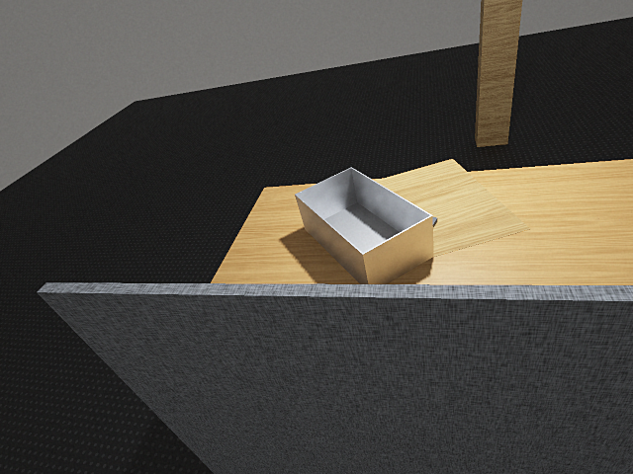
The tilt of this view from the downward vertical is 53 deg.
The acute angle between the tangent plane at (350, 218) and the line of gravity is 90 deg.
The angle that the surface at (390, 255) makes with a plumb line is 0 deg.
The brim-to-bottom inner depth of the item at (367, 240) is 11.9 centimeters.
